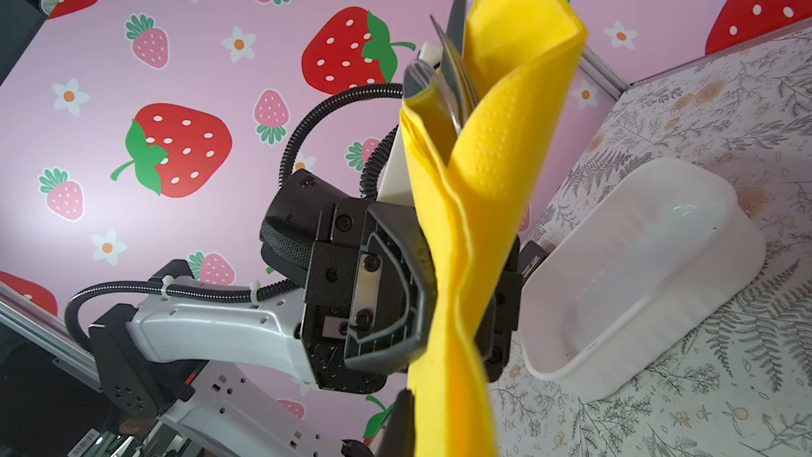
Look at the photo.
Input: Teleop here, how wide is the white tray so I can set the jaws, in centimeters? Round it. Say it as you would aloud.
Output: Sixteen centimetres
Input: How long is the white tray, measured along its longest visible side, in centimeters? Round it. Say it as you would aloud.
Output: Twenty-four centimetres
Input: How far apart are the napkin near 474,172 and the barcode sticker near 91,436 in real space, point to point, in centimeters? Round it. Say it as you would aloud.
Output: One hundred six centimetres
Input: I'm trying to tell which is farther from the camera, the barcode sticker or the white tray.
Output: The barcode sticker
